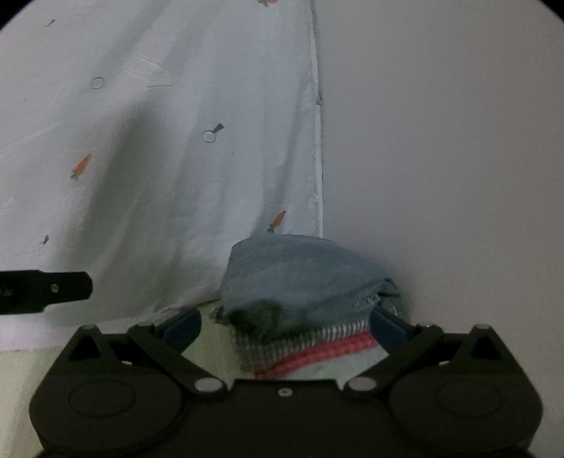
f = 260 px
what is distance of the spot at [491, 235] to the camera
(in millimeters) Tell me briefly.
Looking through the camera, the spot at [491, 235] is about 241mm away.
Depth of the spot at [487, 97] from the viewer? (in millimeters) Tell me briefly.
The z-distance from the camera to the spot at [487, 97] is 202mm.
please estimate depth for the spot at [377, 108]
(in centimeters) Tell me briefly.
The estimated depth of the spot at [377, 108] from the camera is 38.4cm.
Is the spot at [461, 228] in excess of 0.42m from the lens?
Nope
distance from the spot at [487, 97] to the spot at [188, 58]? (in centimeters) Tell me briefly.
Measured point to point, the spot at [487, 97] and the spot at [188, 58] are 51.0cm apart.
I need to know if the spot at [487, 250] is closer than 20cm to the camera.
Nope
